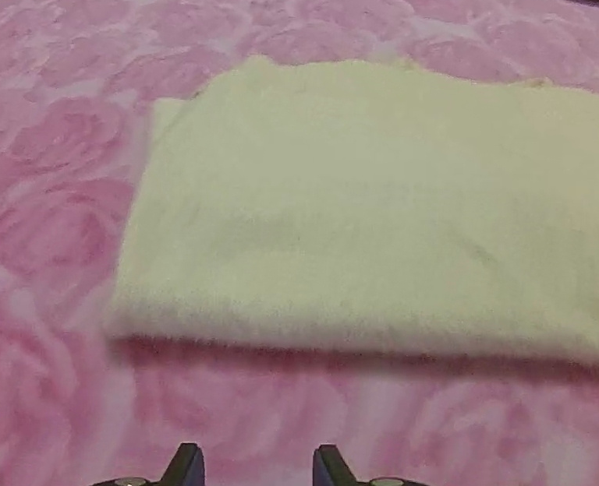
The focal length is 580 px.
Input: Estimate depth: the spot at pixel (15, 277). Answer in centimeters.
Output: 28.0cm
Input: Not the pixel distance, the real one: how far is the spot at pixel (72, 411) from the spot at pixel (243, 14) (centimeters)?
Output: 50.4cm
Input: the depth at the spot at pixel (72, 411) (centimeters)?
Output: 21.9cm
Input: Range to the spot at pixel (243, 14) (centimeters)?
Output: 60.6cm
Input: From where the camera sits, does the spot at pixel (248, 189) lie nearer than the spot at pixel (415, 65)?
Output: yes
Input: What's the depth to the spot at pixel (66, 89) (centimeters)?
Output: 46.5cm
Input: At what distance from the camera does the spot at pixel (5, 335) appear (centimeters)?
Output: 24.8cm
